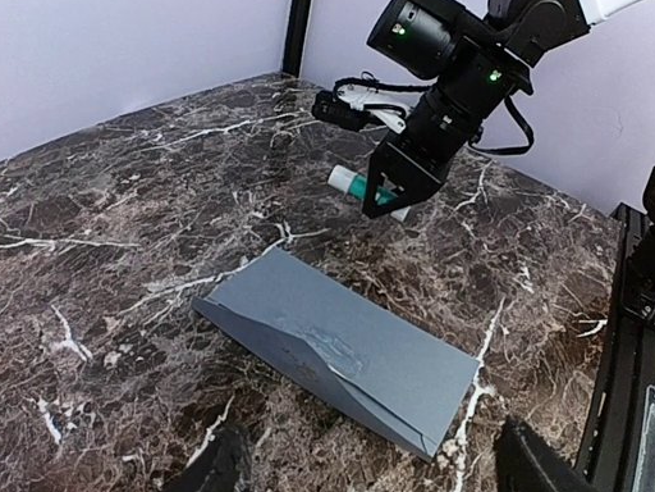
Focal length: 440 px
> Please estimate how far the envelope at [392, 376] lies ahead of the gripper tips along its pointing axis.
7.0 inches
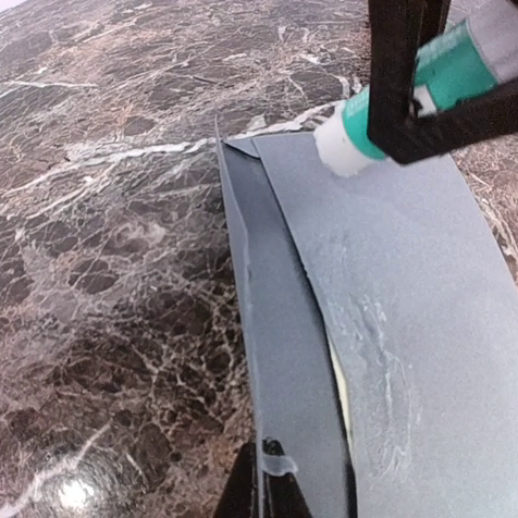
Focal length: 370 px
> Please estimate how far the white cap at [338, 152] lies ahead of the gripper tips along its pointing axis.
2.2 inches
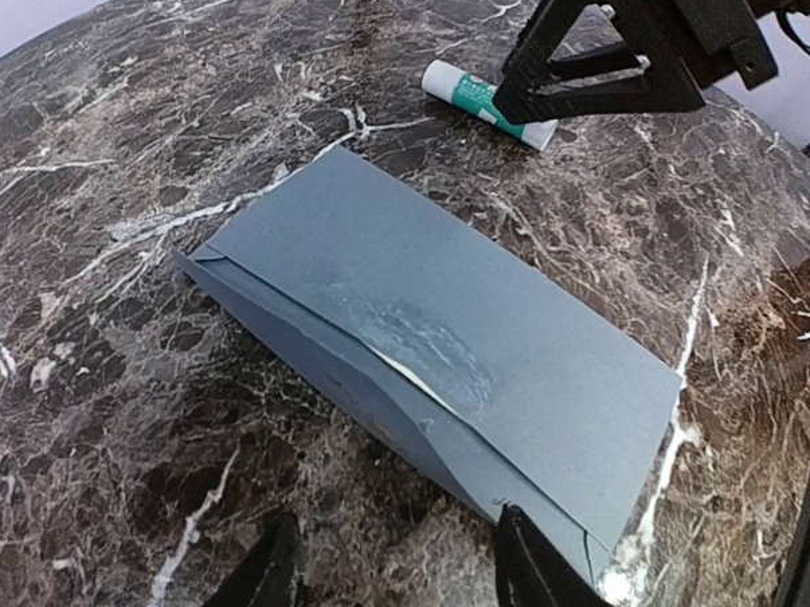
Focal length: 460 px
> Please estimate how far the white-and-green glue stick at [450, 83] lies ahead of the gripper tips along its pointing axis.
9.3 inches
